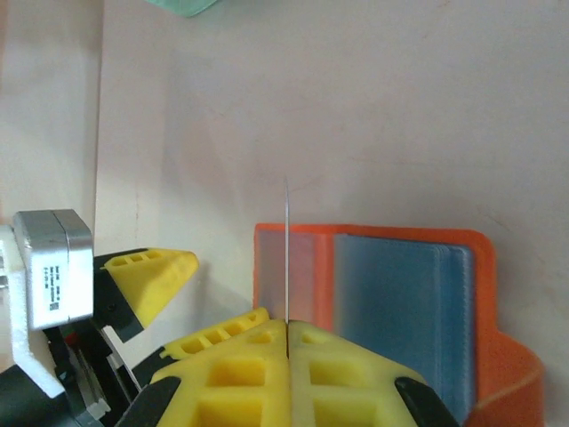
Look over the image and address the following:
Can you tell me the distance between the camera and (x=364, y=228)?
0.535 ft

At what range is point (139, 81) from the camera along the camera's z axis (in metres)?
0.41

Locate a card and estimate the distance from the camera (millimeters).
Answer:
[287, 239], 196 millimeters

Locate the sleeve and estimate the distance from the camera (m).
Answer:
[400,294], 0.146 m

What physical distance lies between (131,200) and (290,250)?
0.29 metres

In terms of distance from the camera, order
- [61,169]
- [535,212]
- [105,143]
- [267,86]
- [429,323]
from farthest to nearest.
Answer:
[61,169], [105,143], [267,86], [429,323], [535,212]

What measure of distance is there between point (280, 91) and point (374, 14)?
0.227 ft

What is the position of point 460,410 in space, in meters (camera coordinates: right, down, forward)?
(0.065, 0.072, 0.126)

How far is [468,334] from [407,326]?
0.02 metres

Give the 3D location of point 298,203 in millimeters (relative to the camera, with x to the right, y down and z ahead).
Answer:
(9, -6, 198)

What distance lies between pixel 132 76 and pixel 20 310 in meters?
0.36

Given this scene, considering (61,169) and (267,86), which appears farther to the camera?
(61,169)

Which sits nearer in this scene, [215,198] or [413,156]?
[413,156]

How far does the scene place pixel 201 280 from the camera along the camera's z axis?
0.28 meters

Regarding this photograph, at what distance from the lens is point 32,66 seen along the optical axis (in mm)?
513

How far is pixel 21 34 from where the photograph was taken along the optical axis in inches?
19.68

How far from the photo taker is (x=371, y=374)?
0.07m

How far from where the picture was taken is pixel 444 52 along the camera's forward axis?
0.14 m

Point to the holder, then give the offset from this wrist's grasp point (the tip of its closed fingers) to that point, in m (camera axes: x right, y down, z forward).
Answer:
(499, 357), offset (0.073, 0.015, 0.024)

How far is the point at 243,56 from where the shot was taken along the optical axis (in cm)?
24.0
